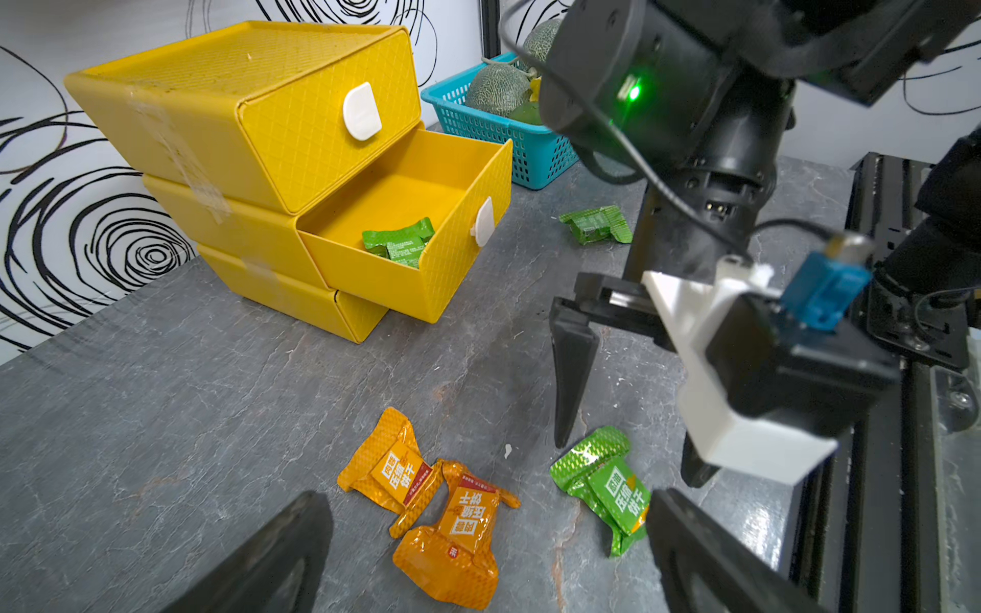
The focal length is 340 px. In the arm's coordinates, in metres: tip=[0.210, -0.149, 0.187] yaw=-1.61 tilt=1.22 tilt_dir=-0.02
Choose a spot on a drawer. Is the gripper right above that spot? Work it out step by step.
Drawer: pixel (437, 175)
Going straight down, the gripper lands at: (503, 588)
Offset right in the picture ~ -0.062 m
Offset up in the picture ~ 0.352 m
Picture right, in the arm's axes = (cos(yaw), sin(yaw)) = (cos(-1.61), sin(-1.61)) = (-0.039, -0.999)
Picture up, in the arm's axes = (-sin(yaw), cos(yaw)) = (0.999, -0.039)
Move = offset right * picture right + offset up * picture up = -0.062 * (-0.039, -0.999) + 0.352 * (0.999, -0.039) = (0.354, 0.048) m
New position = tip + move = (0.210, -0.149) + (0.354, 0.048) = (0.564, -0.101) m
Length of the move = sqrt(0.354**2 + 0.048**2) = 0.357 m
Lined up (within 0.02 m)? 0.357 >= 0.02, so no
